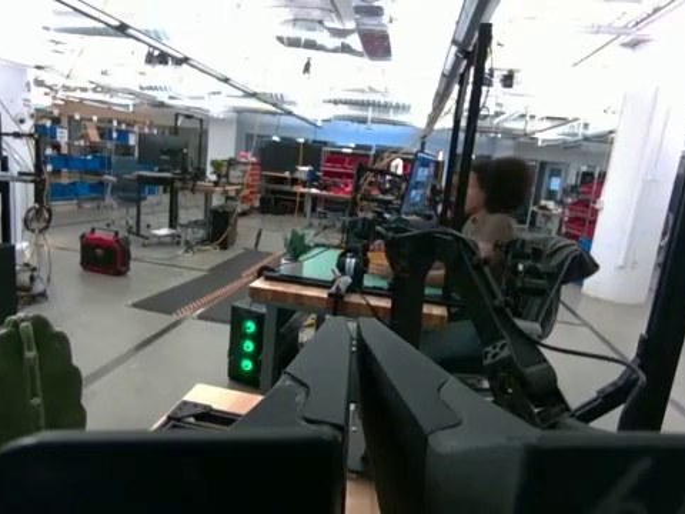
[INFO] estimated 3D distance, the spot at <411, 449> to the spot at <343, 86>: 5.69 m.
[INFO] estimated 3D distance, the spot at <26, 142> to the spot at <254, 252>: 2.59 m.
[INFO] estimated 3D distance, the spot at <591, 371> to the spot at <296, 329>: 2.26 m.
[INFO] the spot at <296, 329> z distance from camera: 2.49 m.
[INFO] the spot at <411, 449> depth value: 0.06 m.
[INFO] the spot at <26, 142> camera depth: 3.85 m.
[INFO] measured depth of the spot at <343, 86>: 5.39 m.
